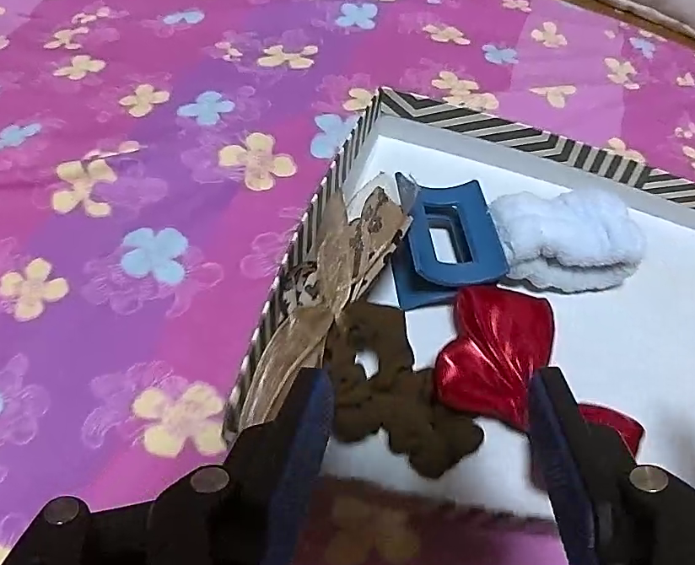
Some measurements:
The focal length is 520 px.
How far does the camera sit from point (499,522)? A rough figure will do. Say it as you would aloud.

Nineteen centimetres.

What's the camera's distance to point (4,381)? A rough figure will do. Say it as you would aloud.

Twenty-one centimetres.

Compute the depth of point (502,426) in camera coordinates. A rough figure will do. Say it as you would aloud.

Twenty-two centimetres.

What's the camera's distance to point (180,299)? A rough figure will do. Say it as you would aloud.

Twenty-five centimetres.

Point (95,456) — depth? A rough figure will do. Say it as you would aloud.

Nineteen centimetres.

